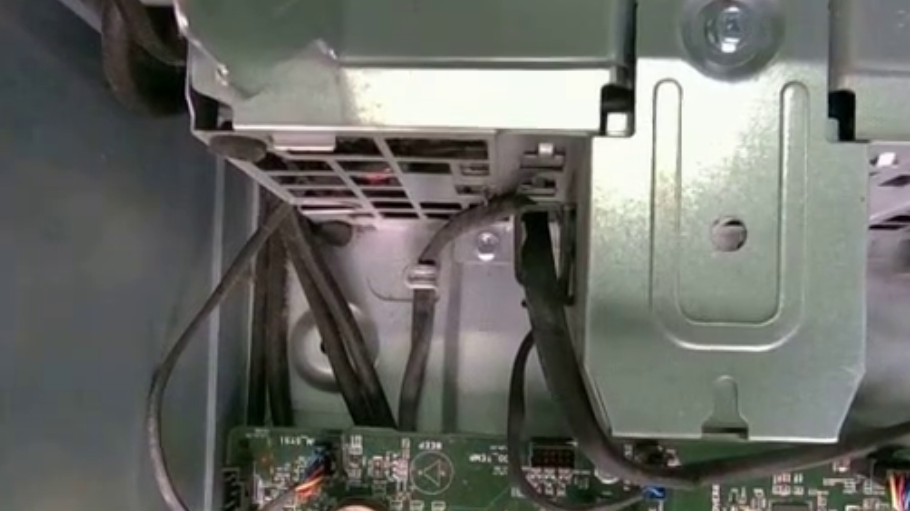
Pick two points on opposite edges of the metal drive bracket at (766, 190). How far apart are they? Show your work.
Physical size ≈ 4.8 cm
Edge pixels: (590, 187), (866, 192)
Size in pixels = √((866 − 590)² + (192 − 187)²) = 276 px
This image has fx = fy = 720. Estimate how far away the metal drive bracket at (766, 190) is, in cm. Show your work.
Depth = focal length × physical size / size in pixels = 720 × 4.8 / 276 = 12.5 cm
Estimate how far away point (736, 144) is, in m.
0.124
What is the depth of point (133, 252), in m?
0.160
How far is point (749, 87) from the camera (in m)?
0.124
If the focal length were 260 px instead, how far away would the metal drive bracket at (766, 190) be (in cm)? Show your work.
Depth = focal length × physical size / size in pixels = 260 × 4.8 / 276 = 4.5 cm
